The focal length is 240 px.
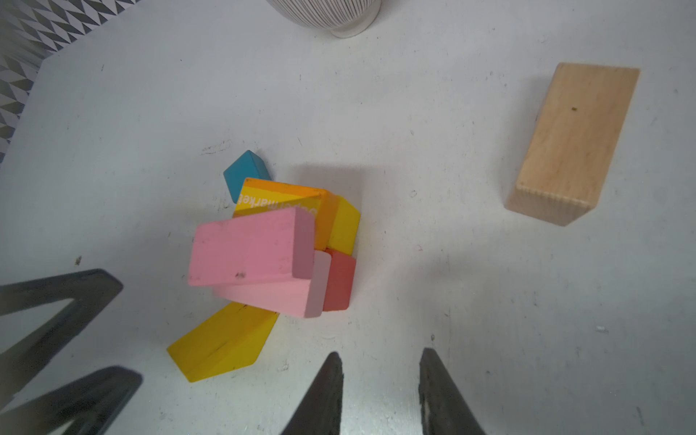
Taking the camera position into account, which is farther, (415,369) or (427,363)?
(415,369)

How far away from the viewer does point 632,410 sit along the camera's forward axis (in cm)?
9.7

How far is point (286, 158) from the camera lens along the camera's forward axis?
19.1 centimetres

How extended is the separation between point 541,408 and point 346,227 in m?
0.12

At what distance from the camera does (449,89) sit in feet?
0.52

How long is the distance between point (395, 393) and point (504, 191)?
11.7cm

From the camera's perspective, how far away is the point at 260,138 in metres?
0.21

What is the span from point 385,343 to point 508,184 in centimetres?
10.7

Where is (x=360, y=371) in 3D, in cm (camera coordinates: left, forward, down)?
(0.8, 13.6, 7.4)

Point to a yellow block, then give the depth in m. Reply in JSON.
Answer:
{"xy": [222, 343], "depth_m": 0.141}

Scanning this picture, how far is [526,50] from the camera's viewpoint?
14.8cm

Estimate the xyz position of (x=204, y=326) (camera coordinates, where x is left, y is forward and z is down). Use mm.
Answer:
(104, 148, 56)

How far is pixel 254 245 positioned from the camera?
10.7cm

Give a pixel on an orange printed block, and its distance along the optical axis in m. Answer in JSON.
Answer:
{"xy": [286, 196], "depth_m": 0.128}

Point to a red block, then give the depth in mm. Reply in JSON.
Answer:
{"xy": [339, 278], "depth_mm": 136}

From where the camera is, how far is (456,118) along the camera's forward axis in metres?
0.15

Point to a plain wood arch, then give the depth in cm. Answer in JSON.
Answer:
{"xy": [572, 143], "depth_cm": 10.1}

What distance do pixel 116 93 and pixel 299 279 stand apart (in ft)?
1.36

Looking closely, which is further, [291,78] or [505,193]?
[291,78]

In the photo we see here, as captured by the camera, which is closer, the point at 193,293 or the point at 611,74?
the point at 611,74

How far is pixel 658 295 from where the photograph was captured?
103 millimetres
